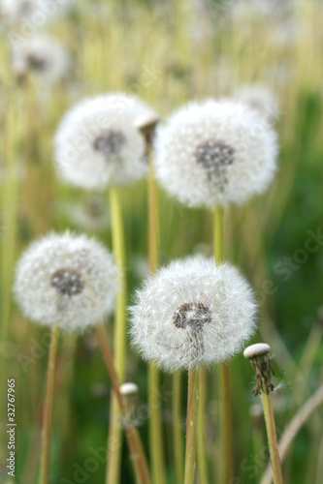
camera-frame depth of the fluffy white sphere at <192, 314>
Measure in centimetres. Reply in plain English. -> It's about 26.5 cm away.
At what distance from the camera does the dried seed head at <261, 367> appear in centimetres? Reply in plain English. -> It's 26.2 cm away.
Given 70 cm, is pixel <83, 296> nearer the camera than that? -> Yes.
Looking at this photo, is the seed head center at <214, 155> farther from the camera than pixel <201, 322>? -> Yes.
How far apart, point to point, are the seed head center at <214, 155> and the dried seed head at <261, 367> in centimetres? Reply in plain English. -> My estimate is 12.1 cm.
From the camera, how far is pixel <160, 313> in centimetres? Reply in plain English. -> Roughly 27.3 cm.
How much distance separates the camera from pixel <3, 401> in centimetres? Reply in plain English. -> Pixel <3, 401> sits about 45.0 cm away.
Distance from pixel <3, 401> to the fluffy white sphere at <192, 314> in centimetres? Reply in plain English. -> It comes to 21.9 cm.
